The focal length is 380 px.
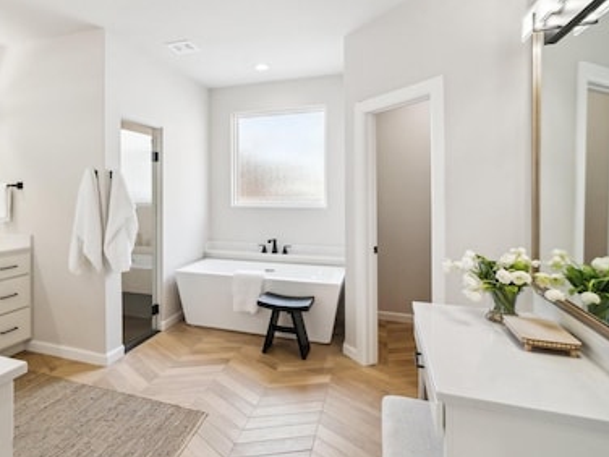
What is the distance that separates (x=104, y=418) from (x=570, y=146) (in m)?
2.70

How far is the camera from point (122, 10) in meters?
2.34

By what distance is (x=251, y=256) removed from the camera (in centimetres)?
431

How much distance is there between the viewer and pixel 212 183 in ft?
14.7

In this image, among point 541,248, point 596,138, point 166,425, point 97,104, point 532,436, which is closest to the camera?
point 532,436

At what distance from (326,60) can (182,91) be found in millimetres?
1510

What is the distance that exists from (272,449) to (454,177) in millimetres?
1786

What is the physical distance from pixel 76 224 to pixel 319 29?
2.42m

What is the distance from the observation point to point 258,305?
3.41m

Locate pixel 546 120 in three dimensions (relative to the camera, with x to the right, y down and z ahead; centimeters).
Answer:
(99, -47, 176)

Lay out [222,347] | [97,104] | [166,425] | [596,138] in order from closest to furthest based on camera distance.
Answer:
[596,138] < [166,425] < [97,104] < [222,347]

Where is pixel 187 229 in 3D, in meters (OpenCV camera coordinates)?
(-1.32, -0.01, 4.00)

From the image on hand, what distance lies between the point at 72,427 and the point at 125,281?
2072 millimetres

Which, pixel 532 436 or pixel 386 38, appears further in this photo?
pixel 386 38

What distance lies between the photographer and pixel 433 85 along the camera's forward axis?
93.6 inches

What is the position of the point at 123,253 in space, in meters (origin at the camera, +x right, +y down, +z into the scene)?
(-1.43, 0.19, 2.79)

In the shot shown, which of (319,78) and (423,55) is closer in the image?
(423,55)

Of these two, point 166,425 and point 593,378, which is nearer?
point 593,378

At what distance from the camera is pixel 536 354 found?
149 cm

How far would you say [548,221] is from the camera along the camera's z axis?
1773mm

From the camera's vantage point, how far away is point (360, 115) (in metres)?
2.99

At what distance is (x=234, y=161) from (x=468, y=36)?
2.83 metres

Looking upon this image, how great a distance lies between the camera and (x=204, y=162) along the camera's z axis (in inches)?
171
